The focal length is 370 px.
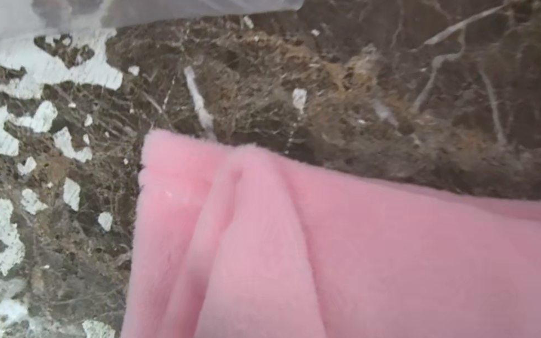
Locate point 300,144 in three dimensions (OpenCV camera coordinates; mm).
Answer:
(13, -10, 195)

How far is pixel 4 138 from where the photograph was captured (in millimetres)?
164

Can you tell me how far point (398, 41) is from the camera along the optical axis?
0.712 feet

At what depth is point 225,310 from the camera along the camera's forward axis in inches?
4.49

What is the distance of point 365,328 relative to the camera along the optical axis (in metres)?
0.13

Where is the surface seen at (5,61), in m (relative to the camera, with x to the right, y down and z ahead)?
(-0.134, -0.052, 0.173)

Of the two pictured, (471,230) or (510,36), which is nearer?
(471,230)

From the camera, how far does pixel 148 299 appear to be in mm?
134

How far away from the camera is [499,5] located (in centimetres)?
23.2

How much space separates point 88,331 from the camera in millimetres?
153

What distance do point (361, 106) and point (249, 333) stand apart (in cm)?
12.8

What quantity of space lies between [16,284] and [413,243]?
0.17 m

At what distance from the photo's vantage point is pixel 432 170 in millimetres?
205

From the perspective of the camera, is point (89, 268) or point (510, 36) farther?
point (510, 36)

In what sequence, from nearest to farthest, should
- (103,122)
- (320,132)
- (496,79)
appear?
(103,122), (320,132), (496,79)

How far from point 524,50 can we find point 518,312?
138 mm

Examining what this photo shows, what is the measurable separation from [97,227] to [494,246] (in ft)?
0.52

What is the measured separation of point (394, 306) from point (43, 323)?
14.8cm

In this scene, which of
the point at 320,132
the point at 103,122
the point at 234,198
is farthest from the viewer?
the point at 320,132

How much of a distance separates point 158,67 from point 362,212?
0.12 m

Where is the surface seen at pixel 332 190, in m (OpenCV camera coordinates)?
(0.020, 0.007, 0.135)

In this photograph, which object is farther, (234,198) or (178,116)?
(178,116)

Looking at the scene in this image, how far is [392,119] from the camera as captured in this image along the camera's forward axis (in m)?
0.21
